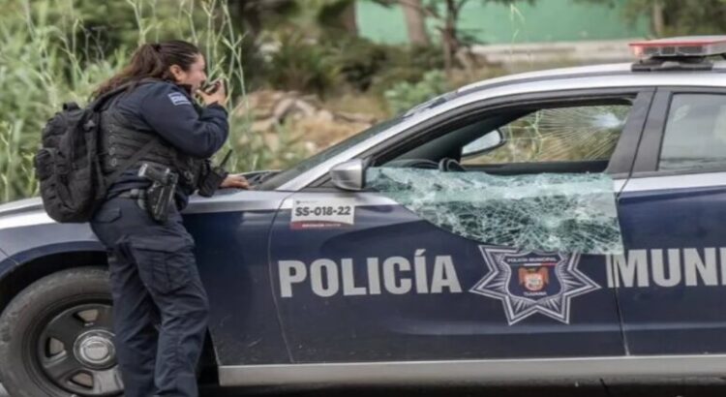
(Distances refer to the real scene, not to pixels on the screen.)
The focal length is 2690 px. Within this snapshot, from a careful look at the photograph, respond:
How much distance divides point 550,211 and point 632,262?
393mm

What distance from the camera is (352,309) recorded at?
1009 centimetres

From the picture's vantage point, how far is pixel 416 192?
33.1 feet

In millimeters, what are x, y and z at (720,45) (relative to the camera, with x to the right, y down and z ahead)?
(1384, -590, 10430)

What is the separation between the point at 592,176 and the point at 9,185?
7.02 meters

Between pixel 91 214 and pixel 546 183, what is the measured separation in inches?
66.7

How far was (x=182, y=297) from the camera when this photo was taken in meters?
9.89

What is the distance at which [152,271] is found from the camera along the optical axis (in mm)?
9805

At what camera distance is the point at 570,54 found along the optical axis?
128 feet

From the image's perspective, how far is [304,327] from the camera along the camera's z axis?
33.4 feet

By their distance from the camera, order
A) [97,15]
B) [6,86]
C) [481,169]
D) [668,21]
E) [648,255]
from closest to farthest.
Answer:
[648,255] < [481,169] < [6,86] < [97,15] < [668,21]

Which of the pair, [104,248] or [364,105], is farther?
[364,105]

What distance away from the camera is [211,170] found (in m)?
10.5

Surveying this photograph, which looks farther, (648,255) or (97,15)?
(97,15)

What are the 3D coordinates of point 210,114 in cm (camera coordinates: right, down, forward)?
(-57, -31, 1002)

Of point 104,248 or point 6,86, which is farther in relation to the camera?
point 6,86

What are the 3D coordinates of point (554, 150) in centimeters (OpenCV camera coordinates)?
(82, -21, 1156)

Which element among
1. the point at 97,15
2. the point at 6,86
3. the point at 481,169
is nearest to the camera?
the point at 481,169

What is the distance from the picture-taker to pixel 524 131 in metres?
11.6

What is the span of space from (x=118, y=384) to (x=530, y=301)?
189 centimetres

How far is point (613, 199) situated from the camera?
976 centimetres

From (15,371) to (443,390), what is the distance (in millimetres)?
2223

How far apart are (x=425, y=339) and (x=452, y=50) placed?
20.6m
